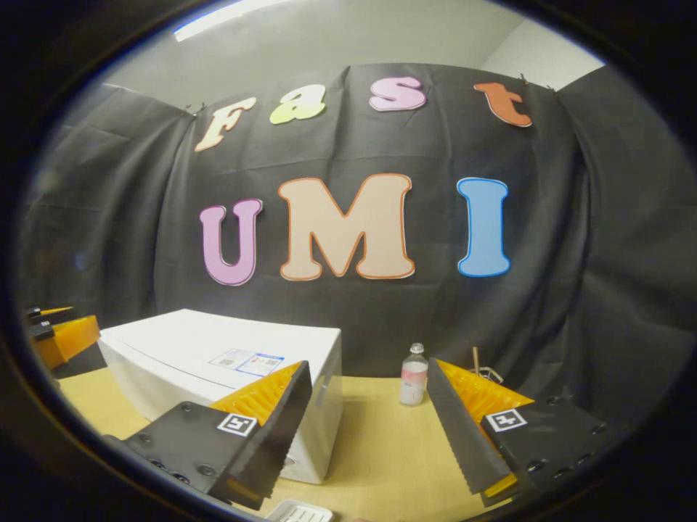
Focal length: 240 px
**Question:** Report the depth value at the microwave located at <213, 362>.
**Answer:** 25.6 cm

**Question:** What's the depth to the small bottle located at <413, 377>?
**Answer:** 44.5 cm

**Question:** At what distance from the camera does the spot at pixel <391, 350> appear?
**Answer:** 59.0 cm

